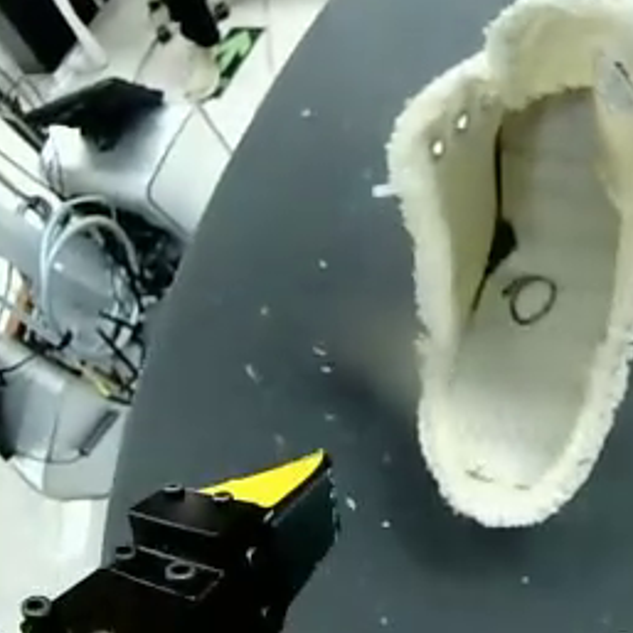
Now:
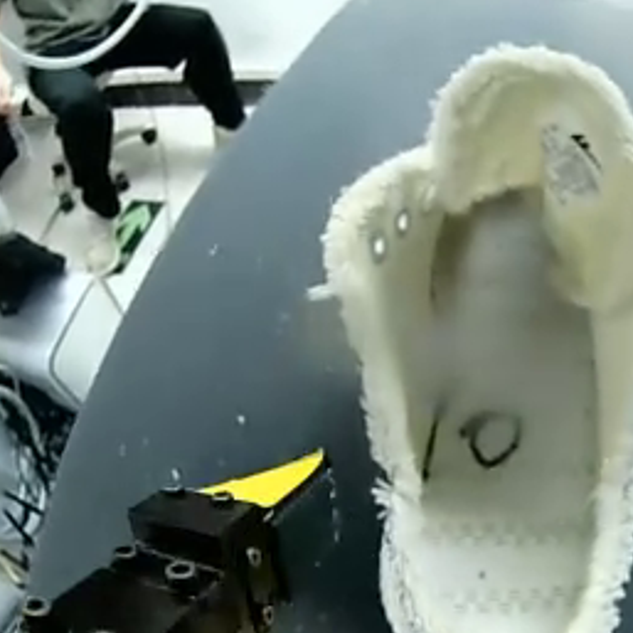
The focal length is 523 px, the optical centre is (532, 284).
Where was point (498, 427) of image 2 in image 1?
[536, 291]
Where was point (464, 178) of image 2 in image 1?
[521, 85]
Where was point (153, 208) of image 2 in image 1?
[253, 33]
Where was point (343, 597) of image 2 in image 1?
[388, 414]
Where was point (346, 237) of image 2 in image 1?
[406, 146]
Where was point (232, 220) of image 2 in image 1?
[325, 83]
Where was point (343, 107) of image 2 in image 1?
out of view
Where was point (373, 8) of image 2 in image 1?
out of view
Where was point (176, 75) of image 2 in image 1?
out of view
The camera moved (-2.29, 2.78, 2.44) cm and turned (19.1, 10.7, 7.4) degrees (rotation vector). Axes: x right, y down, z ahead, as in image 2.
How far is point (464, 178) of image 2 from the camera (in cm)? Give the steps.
In image 1: (521, 85)
Lens distortion: too large to triangulate
Estimated depth ≈ 17.2 cm
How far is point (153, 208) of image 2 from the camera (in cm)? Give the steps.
In image 1: (253, 33)
Lens distortion: too large to triangulate
Estimated depth ≈ 119.6 cm
